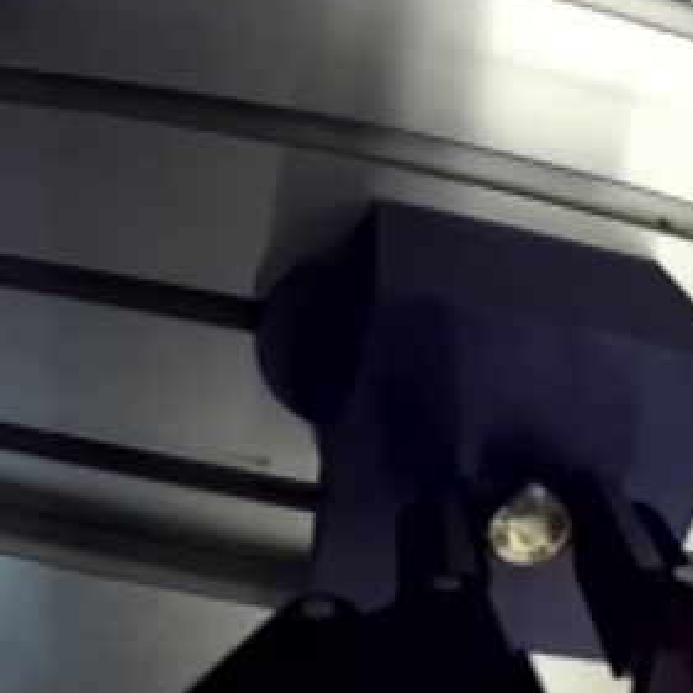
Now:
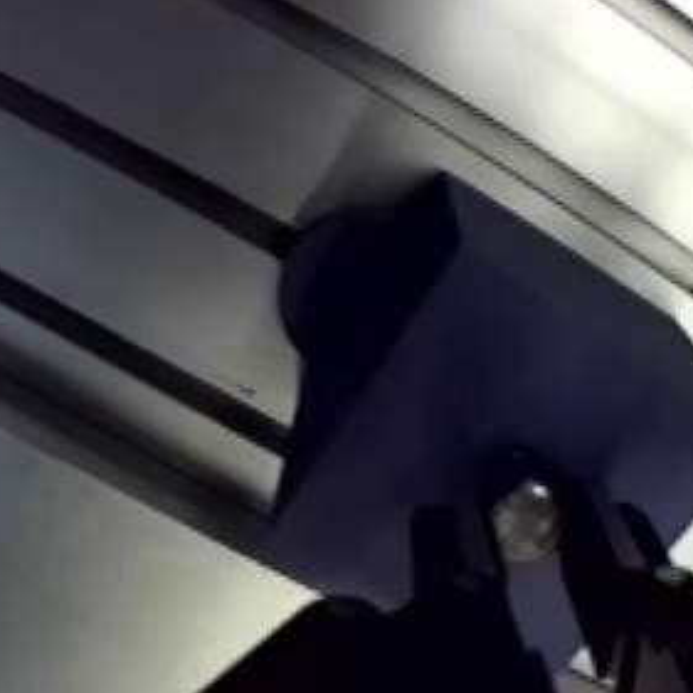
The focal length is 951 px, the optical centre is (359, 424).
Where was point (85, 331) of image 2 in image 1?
[100, 453]
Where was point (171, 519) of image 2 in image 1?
[235, 602]
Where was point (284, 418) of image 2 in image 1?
[311, 476]
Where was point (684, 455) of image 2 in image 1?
[675, 407]
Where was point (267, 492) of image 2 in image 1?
[308, 548]
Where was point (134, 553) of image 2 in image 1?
[209, 643]
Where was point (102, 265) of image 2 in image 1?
[91, 388]
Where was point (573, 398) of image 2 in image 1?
[542, 389]
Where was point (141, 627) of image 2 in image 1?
out of view
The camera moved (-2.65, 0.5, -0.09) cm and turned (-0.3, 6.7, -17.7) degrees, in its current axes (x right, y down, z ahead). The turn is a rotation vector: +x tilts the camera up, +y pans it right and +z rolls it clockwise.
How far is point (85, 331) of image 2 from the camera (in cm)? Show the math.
In image 1: (100, 453)
Lens distortion: too large to triangulate
Estimated depth ≈ 25.6 cm
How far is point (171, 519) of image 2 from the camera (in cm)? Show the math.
In image 1: (235, 602)
Lens distortion: small
Corrected for the turn = (235, 602) rotated by (0.3, -6.7, 17.7) degrees = (72, 537)
Parallax in x = 72 − 171 = -99 px
Pixels from centre = 72 − 359 = -287 px
Depth = (focal length × move right − pixels from centre × move ahead) ÷ parallax = (951 × (-2.65) − (-287) × (-0.09)) ÷ (-99) = (-2520.15 − 25.83) ÷ (-99) = -2545.98 ÷ (-99) = 25.7 cm
